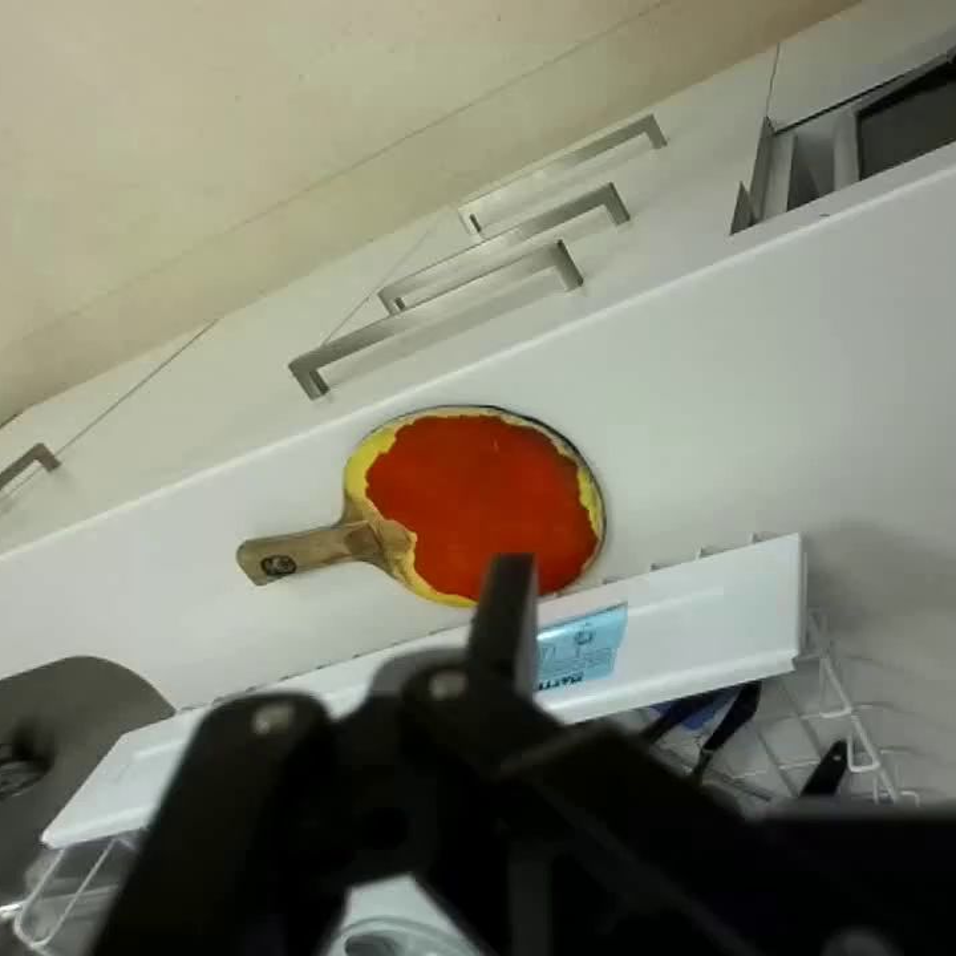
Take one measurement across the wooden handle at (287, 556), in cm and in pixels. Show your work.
True size ~ 9.9 cm
Endpoints: (237, 564), (380, 542)
Size in pixels = sqrt((380 - 237)**2 + (564 - 542)**2) = 145 px
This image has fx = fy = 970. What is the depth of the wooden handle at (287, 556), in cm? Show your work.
Distance = focal length * true size / size in pixels = 970 * 9.9 / 145 = 66.2 cm
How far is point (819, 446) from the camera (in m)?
0.557
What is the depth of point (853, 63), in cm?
102.9
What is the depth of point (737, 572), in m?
0.572
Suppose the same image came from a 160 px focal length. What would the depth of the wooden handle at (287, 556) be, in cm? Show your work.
Distance = focal length * true size / size in pixels = 160 * 9.9 / 145 = 10.9 cm
